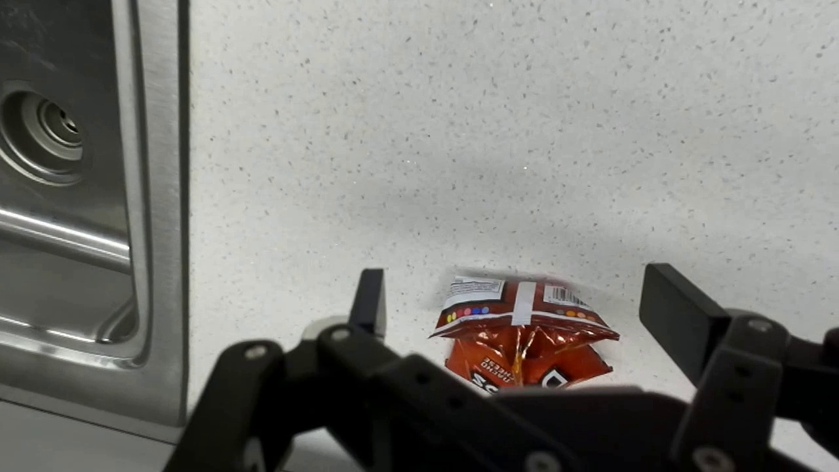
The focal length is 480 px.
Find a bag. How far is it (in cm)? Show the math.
Position in the image: (499, 341)
Edges: (434, 328), (599, 341)
Span in pixels = sqrt((599 - 434)^2 + (341 - 328)^2) = 166 px
Physical span ≈ 11.2 cm
Distance = focal length * physical span / span in pixels = 480 * 11.2 / 166 = 32.4 cm
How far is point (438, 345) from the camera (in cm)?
41.7
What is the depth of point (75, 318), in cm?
48.4
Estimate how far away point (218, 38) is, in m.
0.294
